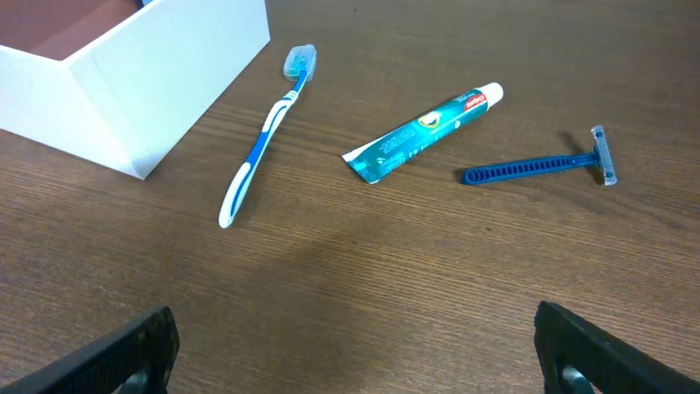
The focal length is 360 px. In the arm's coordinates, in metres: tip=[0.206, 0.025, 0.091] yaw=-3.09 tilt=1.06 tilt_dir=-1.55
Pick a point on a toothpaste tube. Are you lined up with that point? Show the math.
Toothpaste tube: at (385, 153)
Spot straight below the gripper: (336, 385)
Error right in the image ≈ 0.031 m
Error up in the image ≈ 0.148 m
Image right, in the arm's axes = (cos(yaw), sin(yaw)) = (cos(-3.09), sin(-3.09)) = (-0.999, -0.052)
Image up, in the arm's axes = (-sin(yaw), cos(yaw)) = (0.052, -0.999)
Move = error right · image right + error up · image up = 0.031 · (-0.999, -0.052) + 0.148 · (0.052, -0.999) = (-0.023, -0.149) m
Target = tip + move = (0.206, 0.025) + (-0.023, -0.149) = (0.183, -0.124) m
Length of the move = √((-0.023)² + (-0.149)²) = 0.151 m
Lined up (within 0.02 m)? 0.151 ≥ 0.02, so no
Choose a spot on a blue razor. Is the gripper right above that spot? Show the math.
Blue razor: at (497, 173)
Spot straight below the gripper: (336, 385)
Error right in the image ≈ 0.112 m
Error up in the image ≈ 0.136 m
Image right, in the arm's axes = (cos(yaw), sin(yaw)) = (cos(-3.09), sin(-3.09)) = (-0.999, -0.052)
Image up, in the arm's axes = (-sin(yaw), cos(yaw)) = (0.052, -0.999)
Move = error right · image right + error up · image up = 0.112 · (-0.999, -0.052) + 0.136 · (0.052, -0.999) = (-0.105, -0.142) m
Target = tip + move = (0.206, 0.025) + (-0.105, -0.142) = (0.101, -0.117) m
Length of the move = √((-0.105)² + (-0.142)²) = 0.177 m
Lined up (within 0.02 m)? 0.177 ≥ 0.02, so no
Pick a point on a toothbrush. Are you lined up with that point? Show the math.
Toothbrush: at (300, 64)
Spot straight below the gripper: (336, 385)
Error right in the image ≈ -0.039 m
Error up in the image ≈ 0.251 m
Image right, in the arm's axes = (cos(yaw), sin(yaw)) = (cos(-3.09), sin(-3.09)) = (-0.999, -0.052)
Image up, in the arm's axes = (-sin(yaw), cos(yaw)) = (0.052, -0.999)
Move = error right · image right + error up · image up = -0.039 · (-0.999, -0.052) + 0.251 · (0.052, -0.999) = (0.052, -0.249) m
Target = tip + move = (0.206, 0.025) + (0.052, -0.249) = (0.258, -0.224) m
Length of the move = √(0.052² + (-0.249)²) = 0.254 m
Lined up (within 0.02 m)? 0.254 ≥ 0.02, so no
